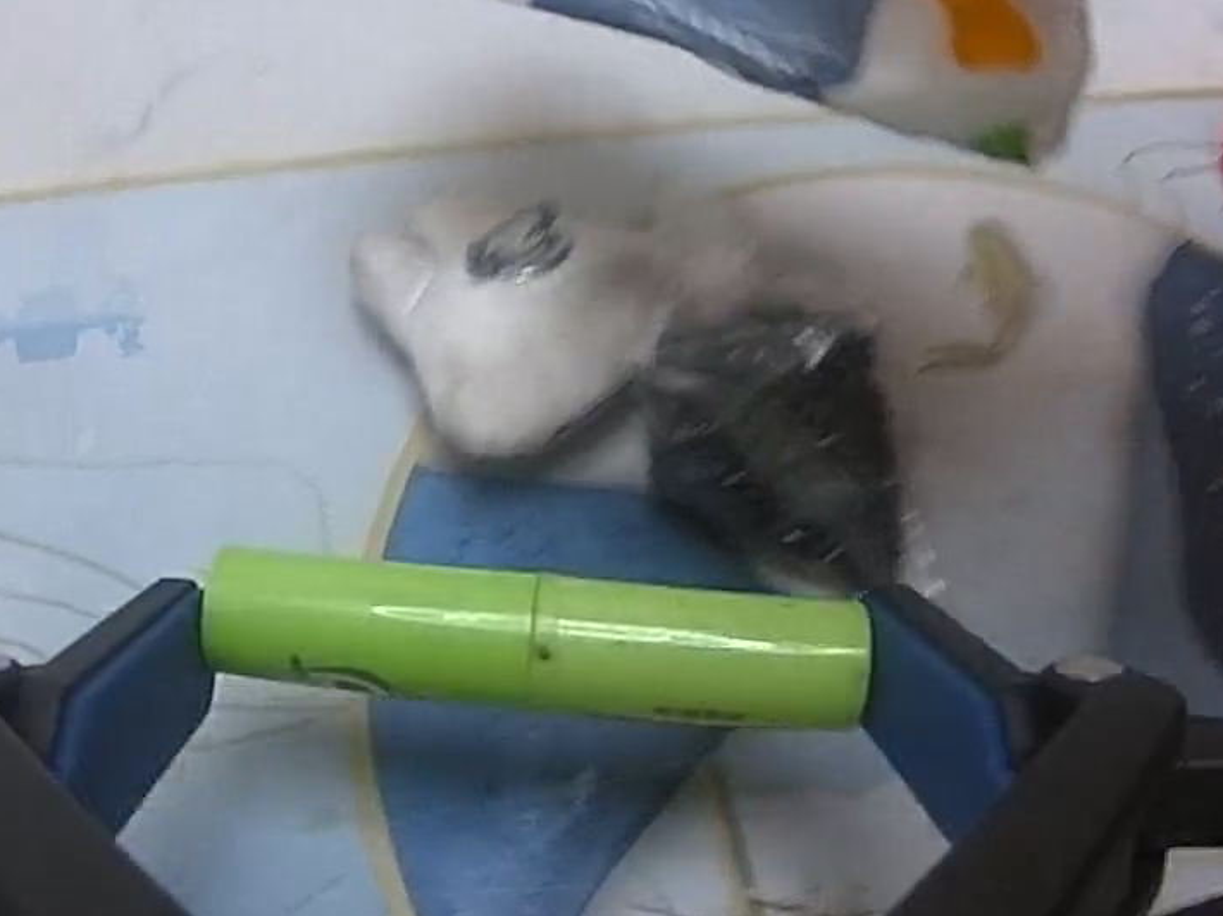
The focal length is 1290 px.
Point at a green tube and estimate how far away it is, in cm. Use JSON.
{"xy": [374, 625], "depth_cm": 14.3}
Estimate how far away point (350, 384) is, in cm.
23.0
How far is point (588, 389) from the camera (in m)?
0.211
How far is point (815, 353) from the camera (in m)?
0.204
